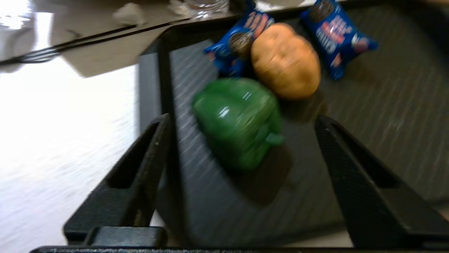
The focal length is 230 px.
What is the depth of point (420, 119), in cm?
26.1
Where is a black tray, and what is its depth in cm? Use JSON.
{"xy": [264, 207], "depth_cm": 22.7}
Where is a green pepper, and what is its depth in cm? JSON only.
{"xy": [234, 105], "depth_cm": 20.3}
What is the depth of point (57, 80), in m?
0.335
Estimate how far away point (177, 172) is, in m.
0.250
